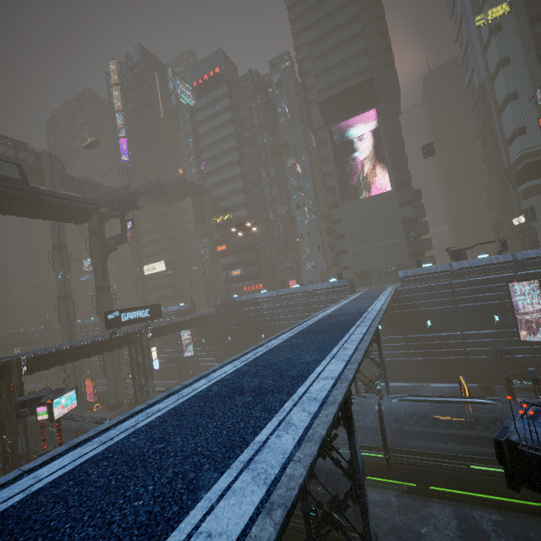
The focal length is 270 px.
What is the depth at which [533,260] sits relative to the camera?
2897 centimetres

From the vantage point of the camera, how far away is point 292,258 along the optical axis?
57062 millimetres

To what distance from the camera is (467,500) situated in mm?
17578

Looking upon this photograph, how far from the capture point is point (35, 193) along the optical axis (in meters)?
31.7

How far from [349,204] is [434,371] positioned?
28.8 meters

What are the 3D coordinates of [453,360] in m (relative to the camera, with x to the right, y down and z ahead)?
(21.59, 10.62, 31.91)

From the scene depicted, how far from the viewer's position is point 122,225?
134 ft

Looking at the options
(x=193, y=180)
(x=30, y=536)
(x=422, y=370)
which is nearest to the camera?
(x=30, y=536)

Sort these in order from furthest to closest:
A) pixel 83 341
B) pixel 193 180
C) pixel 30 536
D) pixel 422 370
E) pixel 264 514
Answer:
pixel 193 180 > pixel 422 370 > pixel 83 341 > pixel 30 536 > pixel 264 514

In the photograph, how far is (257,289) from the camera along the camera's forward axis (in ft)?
189

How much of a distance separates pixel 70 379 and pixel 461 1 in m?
105

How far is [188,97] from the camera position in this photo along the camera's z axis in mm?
76875

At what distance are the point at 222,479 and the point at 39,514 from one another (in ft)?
7.88

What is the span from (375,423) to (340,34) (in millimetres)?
57173

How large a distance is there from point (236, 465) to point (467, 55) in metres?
88.2

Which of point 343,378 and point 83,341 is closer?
point 343,378

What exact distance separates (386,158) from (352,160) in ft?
73.5

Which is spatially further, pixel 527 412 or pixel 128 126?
pixel 128 126

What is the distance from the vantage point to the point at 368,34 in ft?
160

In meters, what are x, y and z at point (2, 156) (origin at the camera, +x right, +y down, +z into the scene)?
(-43.70, -18.57, 44.19)

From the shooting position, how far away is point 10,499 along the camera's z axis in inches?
155

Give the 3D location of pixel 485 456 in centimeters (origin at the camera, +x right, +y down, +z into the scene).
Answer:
(1372, 1183, 1725)

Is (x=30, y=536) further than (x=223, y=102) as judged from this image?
No
